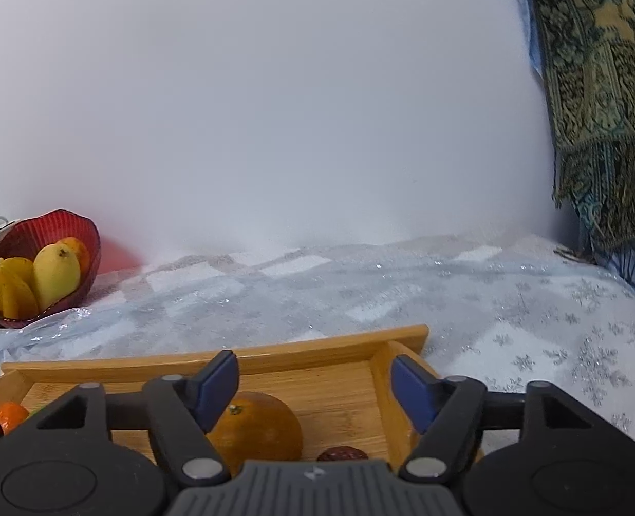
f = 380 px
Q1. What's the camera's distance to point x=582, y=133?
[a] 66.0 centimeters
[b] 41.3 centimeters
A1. [b]

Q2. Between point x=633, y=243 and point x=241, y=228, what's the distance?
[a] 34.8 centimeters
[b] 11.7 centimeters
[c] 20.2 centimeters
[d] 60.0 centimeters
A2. [d]

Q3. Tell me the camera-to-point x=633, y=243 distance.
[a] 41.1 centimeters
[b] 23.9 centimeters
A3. [a]

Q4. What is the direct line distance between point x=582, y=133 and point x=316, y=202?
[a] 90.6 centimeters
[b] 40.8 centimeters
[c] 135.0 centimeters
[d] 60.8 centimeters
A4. [b]

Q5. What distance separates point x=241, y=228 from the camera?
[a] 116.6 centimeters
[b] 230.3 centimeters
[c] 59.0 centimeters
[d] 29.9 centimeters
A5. [c]

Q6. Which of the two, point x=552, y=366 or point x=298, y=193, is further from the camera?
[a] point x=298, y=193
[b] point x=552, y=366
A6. [a]

